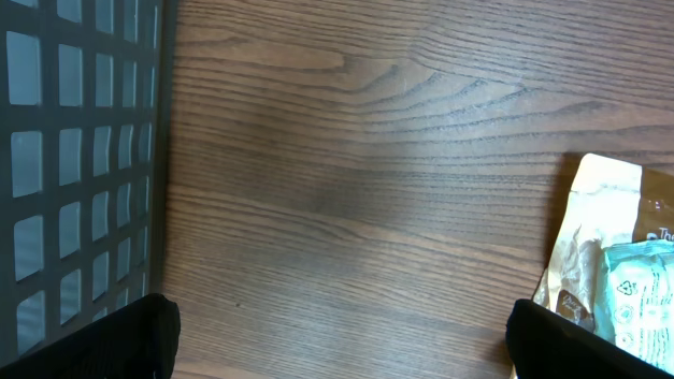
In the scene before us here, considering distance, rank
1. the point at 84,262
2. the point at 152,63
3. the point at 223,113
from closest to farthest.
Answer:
the point at 84,262 → the point at 152,63 → the point at 223,113

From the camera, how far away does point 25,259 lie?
0.476 feet

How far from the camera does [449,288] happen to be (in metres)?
0.285

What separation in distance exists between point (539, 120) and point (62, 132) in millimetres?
290

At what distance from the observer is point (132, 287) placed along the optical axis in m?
0.243

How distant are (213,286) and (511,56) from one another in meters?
0.300

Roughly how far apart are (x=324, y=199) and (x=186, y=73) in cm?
14.6

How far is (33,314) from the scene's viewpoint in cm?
15.4

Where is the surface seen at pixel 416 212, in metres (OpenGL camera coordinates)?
(0.063, -0.018, -0.276)

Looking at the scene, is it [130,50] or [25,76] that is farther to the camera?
[130,50]

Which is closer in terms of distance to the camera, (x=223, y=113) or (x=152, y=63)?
(x=152, y=63)

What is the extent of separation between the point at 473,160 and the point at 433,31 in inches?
3.88

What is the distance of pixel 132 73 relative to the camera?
0.210 meters

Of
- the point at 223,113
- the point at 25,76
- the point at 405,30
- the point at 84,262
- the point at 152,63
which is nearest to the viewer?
the point at 25,76

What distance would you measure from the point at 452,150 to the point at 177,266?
25.0 cm

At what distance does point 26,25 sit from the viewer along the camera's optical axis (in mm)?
133

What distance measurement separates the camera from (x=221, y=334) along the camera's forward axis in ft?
1.032

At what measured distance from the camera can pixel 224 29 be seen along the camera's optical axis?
26.4 cm

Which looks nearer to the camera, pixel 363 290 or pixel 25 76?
pixel 25 76

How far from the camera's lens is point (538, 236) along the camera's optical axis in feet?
0.886

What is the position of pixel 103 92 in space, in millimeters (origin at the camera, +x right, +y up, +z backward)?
(-123, 51, -183)

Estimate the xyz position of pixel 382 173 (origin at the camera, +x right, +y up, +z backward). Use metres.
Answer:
(0.035, 0.012, -0.273)

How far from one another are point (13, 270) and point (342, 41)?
228 millimetres
